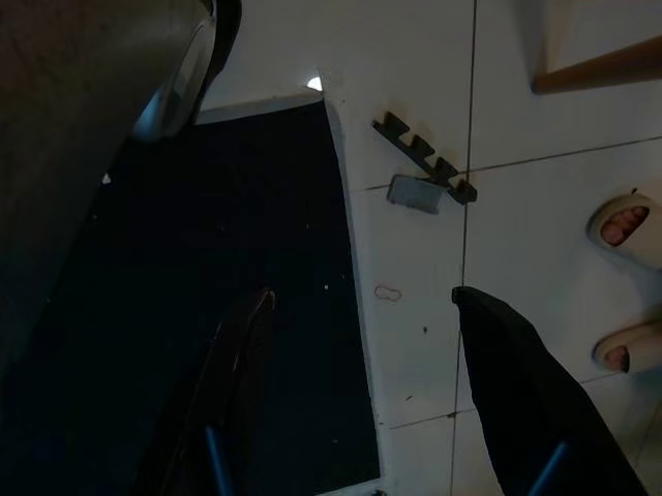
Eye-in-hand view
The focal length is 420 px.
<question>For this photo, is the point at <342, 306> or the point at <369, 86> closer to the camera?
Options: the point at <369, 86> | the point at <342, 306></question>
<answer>the point at <369, 86></answer>
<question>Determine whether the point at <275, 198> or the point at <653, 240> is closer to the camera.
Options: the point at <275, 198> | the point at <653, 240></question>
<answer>the point at <275, 198></answer>
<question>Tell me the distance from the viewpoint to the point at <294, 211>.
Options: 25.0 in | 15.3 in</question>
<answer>25.0 in</answer>
